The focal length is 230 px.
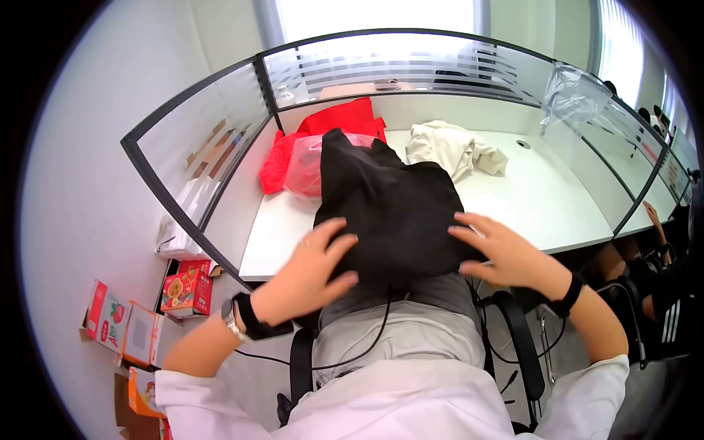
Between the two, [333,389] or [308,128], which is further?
[308,128]

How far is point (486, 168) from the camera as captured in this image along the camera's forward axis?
1.708 feet

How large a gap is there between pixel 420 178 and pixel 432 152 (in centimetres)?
10.4

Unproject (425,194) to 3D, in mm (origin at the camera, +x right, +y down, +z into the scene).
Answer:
(128, -87, 462)

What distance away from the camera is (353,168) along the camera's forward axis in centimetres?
37.6

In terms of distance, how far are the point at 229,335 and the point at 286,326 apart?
0.302ft

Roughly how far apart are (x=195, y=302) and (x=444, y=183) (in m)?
1.45

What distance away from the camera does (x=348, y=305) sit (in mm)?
485

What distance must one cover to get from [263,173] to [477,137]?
577 millimetres

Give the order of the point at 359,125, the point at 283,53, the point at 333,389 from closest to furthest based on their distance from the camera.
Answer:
1. the point at 333,389
2. the point at 359,125
3. the point at 283,53

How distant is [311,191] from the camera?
0.45m

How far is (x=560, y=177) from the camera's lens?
52.4 centimetres

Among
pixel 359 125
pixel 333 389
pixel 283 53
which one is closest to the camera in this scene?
pixel 333 389

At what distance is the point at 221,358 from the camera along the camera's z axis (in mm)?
234

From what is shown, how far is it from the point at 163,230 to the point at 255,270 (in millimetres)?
1279

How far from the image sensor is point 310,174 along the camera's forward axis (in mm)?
424

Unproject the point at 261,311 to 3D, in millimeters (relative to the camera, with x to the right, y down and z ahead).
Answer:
(-131, 96, 253)

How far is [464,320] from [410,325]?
0.13m

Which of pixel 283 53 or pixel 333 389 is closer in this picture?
pixel 333 389

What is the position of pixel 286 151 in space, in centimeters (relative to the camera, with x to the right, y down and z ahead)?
(-22.0, -23.4, 57.4)

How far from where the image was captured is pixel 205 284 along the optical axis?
122.1cm

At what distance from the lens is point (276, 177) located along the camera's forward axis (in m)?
0.53
